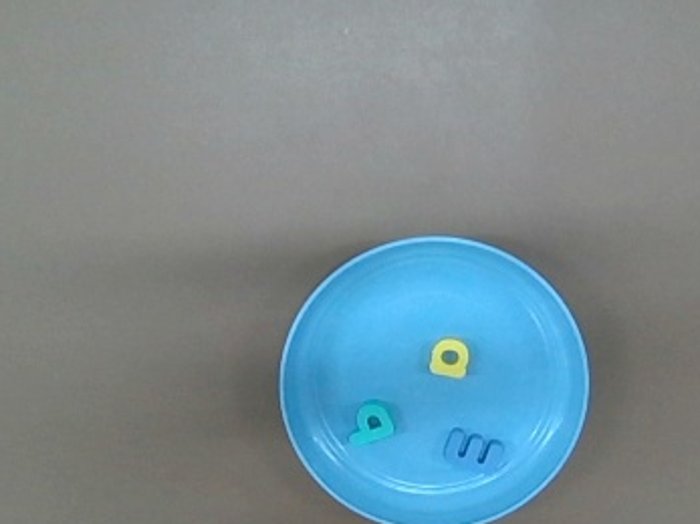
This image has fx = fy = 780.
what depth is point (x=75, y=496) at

54.7 centimetres.

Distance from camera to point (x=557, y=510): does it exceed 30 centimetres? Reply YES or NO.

YES.

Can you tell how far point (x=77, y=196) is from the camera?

51.4 centimetres.

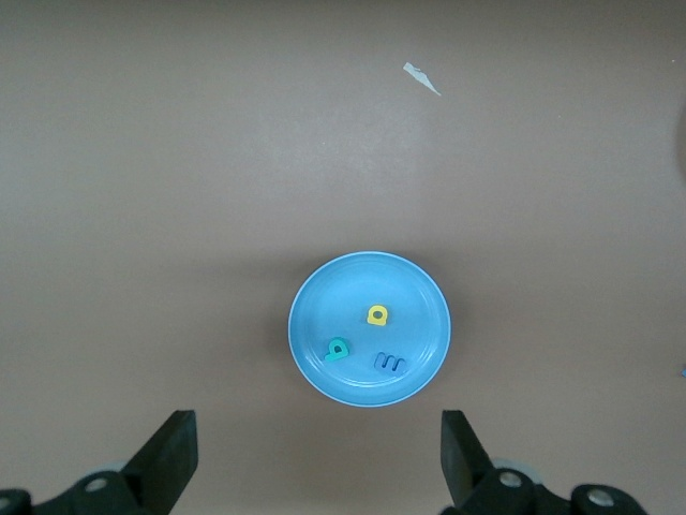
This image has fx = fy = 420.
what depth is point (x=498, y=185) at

50.3 centimetres.

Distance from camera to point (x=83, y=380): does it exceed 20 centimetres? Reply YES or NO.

YES.

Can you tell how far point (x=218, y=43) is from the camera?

47.6 centimetres.

